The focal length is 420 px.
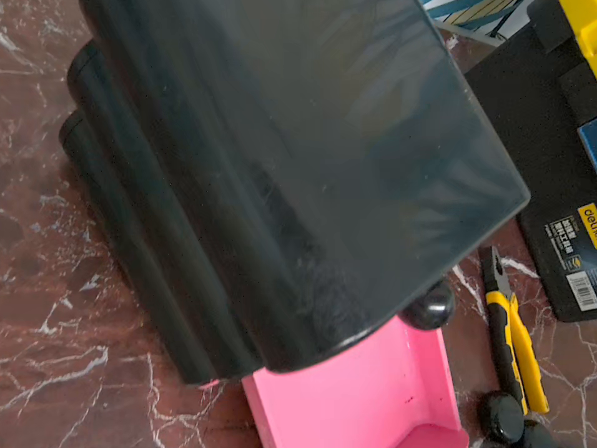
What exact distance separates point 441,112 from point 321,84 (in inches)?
3.04

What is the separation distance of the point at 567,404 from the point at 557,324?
9.1cm

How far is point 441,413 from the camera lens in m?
0.371

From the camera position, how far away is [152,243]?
232 mm

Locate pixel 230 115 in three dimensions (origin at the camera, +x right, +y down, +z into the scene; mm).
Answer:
(-30, -42, 179)

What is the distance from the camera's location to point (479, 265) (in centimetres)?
55.7

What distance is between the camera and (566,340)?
60.6 centimetres

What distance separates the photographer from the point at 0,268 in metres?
0.250

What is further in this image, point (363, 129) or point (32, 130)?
point (32, 130)

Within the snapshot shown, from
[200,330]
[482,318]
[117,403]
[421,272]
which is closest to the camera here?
[421,272]

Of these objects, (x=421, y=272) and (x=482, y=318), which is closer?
(x=421, y=272)

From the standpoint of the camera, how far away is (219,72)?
18.1 cm

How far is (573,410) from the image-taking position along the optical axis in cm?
56.5

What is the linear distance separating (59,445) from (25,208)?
0.159 metres

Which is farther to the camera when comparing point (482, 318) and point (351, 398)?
point (482, 318)

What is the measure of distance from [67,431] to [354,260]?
0.216m

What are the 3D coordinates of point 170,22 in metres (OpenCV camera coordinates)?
(-0.055, -0.079, 0.179)

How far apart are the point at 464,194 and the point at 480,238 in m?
0.022

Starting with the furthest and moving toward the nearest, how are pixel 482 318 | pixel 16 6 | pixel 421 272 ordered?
pixel 482 318 > pixel 16 6 > pixel 421 272

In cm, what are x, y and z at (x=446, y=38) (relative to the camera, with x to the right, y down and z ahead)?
(19.8, -24.2, 69.7)

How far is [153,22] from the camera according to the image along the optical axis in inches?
7.01

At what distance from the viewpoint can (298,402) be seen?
287mm

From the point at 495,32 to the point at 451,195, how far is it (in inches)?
26.68
